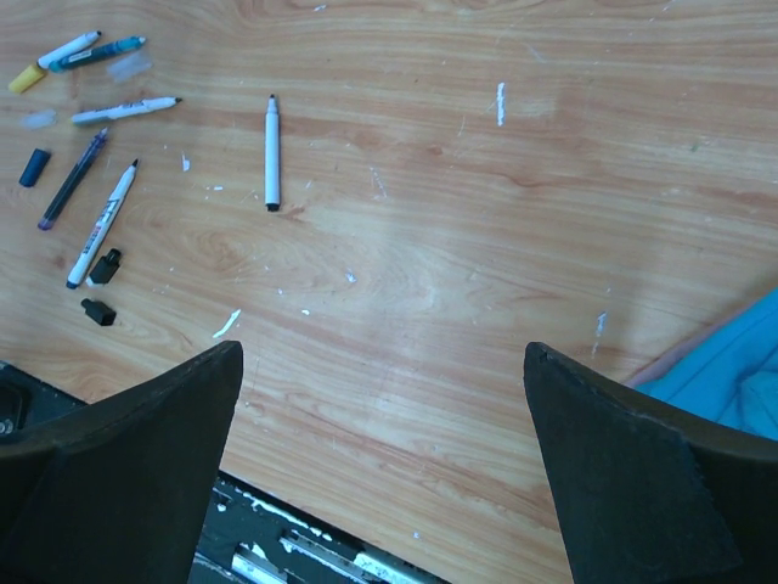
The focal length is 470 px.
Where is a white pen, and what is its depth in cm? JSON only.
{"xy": [106, 218], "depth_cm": 40.8}
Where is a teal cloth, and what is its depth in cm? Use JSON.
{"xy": [725, 382], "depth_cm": 21.5}
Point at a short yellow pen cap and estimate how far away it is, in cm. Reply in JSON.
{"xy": [33, 73], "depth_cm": 45.1}
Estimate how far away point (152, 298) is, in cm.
39.4
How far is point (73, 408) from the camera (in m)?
0.43
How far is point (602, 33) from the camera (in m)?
0.27
